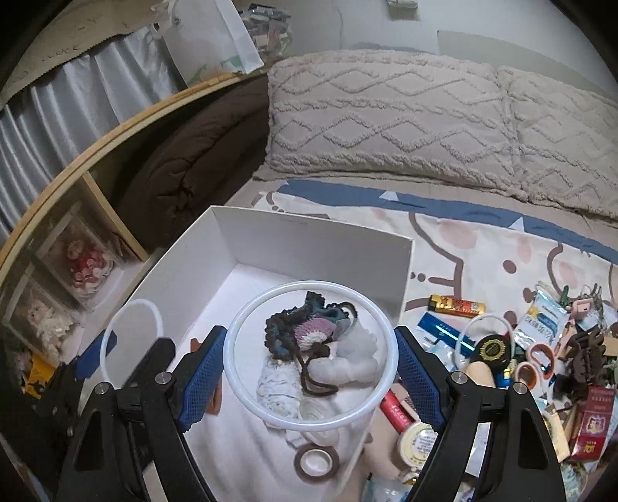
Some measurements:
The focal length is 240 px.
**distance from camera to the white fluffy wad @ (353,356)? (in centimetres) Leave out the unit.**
22.4

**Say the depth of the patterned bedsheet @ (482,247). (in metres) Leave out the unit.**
0.292

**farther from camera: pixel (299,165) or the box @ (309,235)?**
pixel (299,165)

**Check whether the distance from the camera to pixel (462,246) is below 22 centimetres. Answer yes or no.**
no

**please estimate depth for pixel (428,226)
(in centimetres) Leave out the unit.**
34.3

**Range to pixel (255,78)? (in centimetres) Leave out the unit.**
54.1

